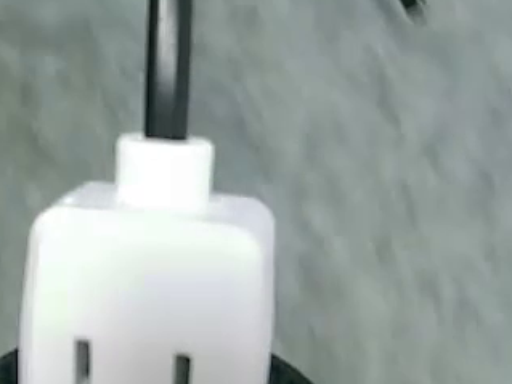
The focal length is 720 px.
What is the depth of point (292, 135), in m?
0.180
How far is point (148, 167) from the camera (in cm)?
10.2
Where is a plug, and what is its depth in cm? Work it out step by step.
Position in the image: (146, 315)
Endpoints: (20, 350), (267, 373)
Span in pixels = sqrt((267 - 20)^2 + (373 - 350)^2) = 248 px
True span ≈ 3.6 cm
Distance = focal length * true span / span in pixels = 720 * 3.6 / 248 = 10.5 cm
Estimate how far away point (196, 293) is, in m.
0.099
